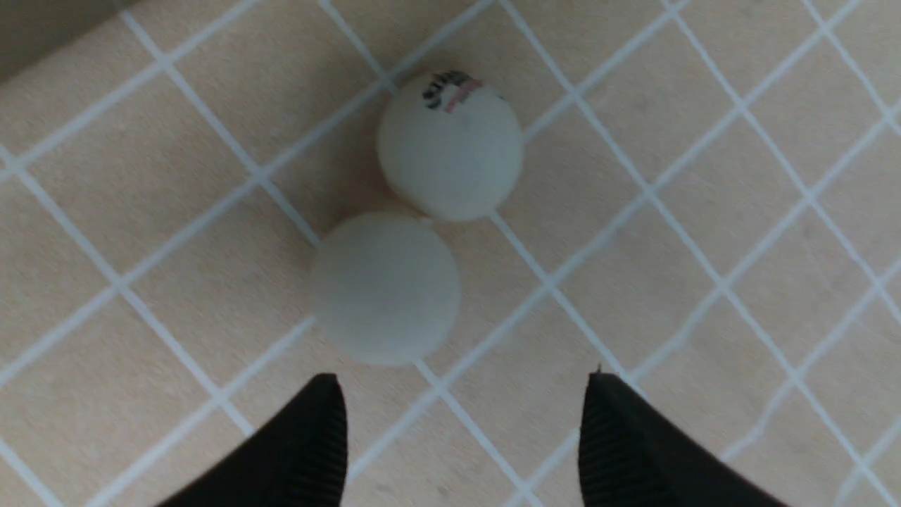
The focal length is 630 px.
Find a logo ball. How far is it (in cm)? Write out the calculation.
Location: (450, 144)
Edges: (388, 107), (514, 186)
Span in the image = √((514 - 388)² + (186 - 107)²) = 149 px
Actual span ≈ 4.0 cm
Distance from the camera = focal length · actual span / span in the image = 630 · 4.0 / 149 = 16.9 cm
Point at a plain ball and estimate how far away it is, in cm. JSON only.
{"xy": [386, 289], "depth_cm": 15.2}
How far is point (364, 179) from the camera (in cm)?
19.1
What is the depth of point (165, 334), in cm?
17.5
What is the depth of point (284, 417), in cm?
9.6
